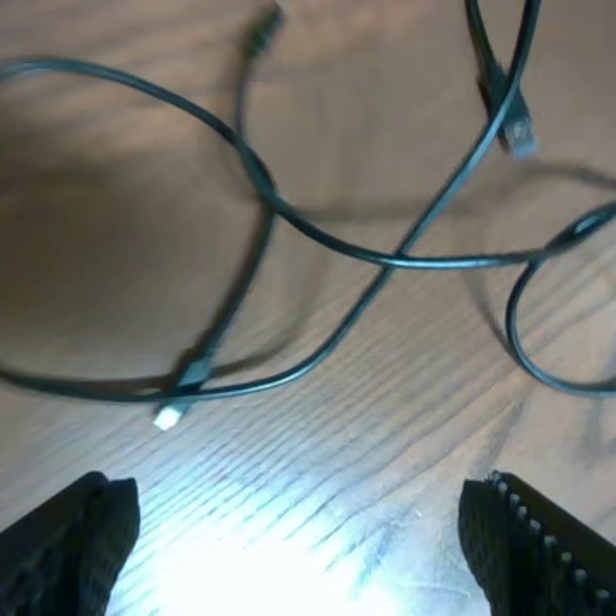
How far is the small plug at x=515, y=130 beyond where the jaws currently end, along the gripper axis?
8.6 inches

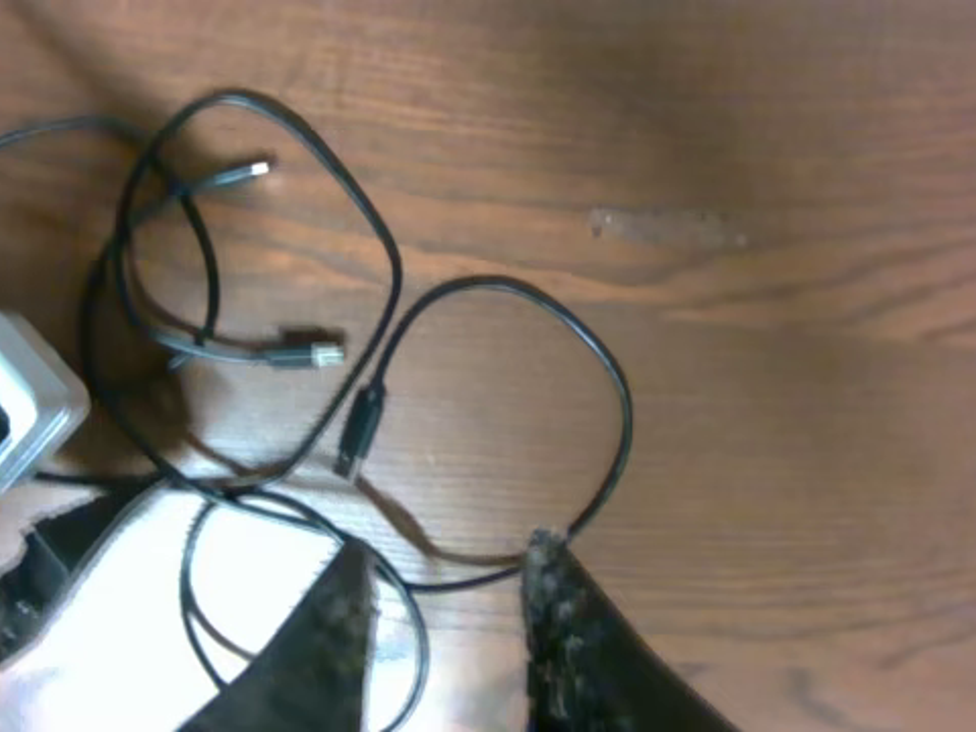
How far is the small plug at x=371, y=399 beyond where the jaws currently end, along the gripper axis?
8.3 inches

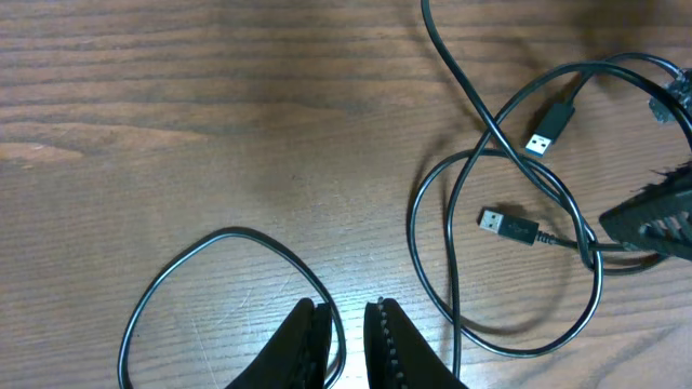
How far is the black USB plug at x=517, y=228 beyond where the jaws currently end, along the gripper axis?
4.9 inches

